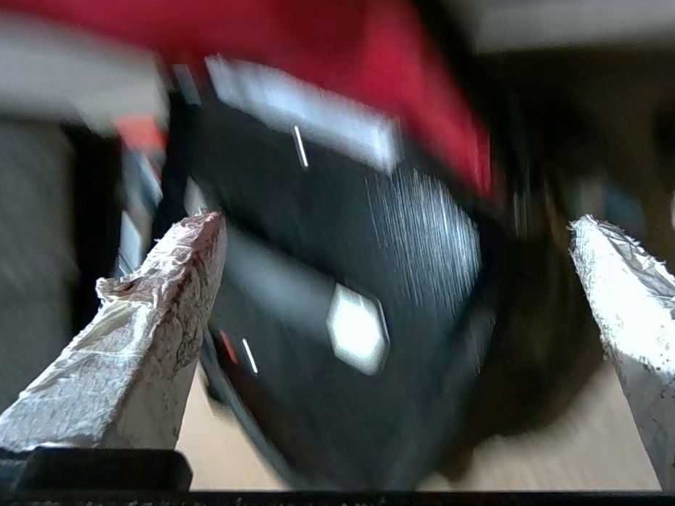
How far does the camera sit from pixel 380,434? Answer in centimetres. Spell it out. Twenty-two centimetres
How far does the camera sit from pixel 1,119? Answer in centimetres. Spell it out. Sixty-six centimetres
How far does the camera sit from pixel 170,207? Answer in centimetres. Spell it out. Thirty-six centimetres
